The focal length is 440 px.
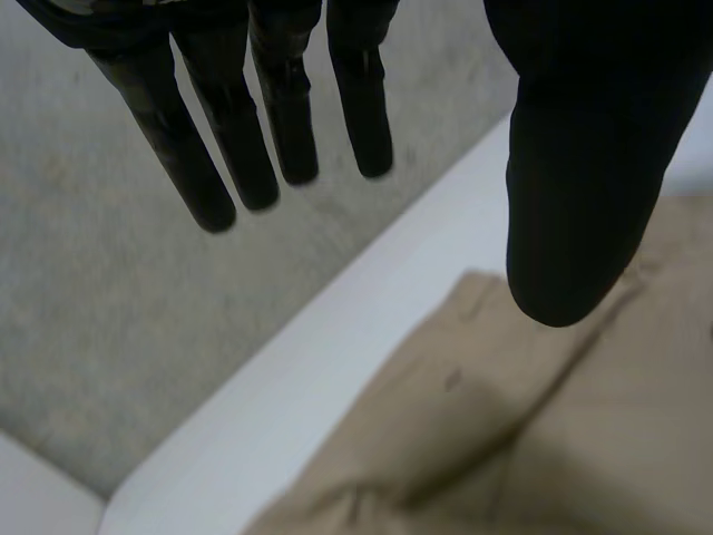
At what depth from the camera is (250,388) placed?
66.0 centimetres

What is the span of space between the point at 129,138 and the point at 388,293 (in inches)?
17.91

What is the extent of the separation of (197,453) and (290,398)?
0.581 feet

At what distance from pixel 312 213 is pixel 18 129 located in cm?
44.0

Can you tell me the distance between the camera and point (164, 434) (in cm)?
73.0

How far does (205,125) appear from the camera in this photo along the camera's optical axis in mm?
688

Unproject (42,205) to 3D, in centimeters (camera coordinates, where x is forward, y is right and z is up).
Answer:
(63.0, -45.8, 9.5)

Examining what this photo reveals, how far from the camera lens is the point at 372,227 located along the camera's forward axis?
31.95 inches

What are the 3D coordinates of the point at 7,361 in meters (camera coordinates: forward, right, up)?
(0.639, -0.517, -0.134)

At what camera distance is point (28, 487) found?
2.004 ft

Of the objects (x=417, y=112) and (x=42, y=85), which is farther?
(x=417, y=112)

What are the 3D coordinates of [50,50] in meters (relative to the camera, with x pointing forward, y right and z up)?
(0.610, -0.431, 0.310)

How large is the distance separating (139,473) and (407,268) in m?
0.54

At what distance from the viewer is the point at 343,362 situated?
524 mm

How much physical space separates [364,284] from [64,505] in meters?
0.55

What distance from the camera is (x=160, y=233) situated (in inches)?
27.14

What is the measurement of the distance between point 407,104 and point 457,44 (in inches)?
6.24

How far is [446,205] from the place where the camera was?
2.310ft

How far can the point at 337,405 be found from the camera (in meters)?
0.46
